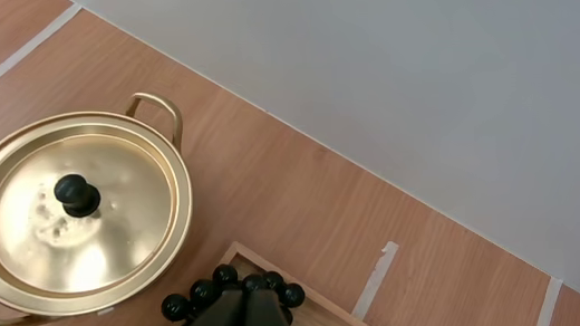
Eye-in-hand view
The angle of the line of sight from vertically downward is 30°.
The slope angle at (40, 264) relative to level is 6°.
